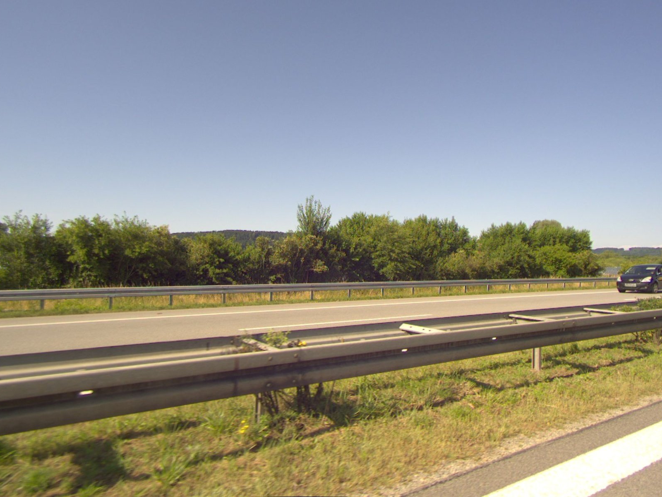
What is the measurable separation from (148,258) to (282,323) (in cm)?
1570

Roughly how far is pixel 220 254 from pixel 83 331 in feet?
57.0

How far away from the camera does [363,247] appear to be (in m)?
32.3

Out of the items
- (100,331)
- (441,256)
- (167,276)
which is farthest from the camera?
(441,256)

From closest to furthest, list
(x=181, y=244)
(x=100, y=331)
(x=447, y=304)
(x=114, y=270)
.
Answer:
(x=100, y=331) < (x=447, y=304) < (x=114, y=270) < (x=181, y=244)

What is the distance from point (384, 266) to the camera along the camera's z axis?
3168 centimetres

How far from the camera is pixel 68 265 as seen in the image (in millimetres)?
21062

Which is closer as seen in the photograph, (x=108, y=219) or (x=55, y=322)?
(x=55, y=322)

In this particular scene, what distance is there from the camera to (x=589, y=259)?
158 ft

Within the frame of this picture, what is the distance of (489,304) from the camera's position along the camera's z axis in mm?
14973

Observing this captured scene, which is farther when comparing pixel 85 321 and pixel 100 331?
pixel 85 321

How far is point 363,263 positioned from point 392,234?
3.18 m

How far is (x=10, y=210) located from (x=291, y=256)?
51.5ft

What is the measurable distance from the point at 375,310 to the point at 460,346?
325 inches

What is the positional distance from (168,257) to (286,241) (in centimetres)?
750

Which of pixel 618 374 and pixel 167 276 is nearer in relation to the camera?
pixel 618 374

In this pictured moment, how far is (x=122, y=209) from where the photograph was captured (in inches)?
877

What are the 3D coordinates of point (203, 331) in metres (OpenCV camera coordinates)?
(-2.73, 1.70, 8.57)

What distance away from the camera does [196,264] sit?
24727 millimetres

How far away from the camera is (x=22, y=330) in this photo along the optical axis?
27.8ft

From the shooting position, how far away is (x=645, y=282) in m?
25.0

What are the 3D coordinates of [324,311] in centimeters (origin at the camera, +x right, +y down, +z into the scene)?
(-20, 182, 1219)

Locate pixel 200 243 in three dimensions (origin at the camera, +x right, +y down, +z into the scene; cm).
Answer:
(-809, -29, 2483)
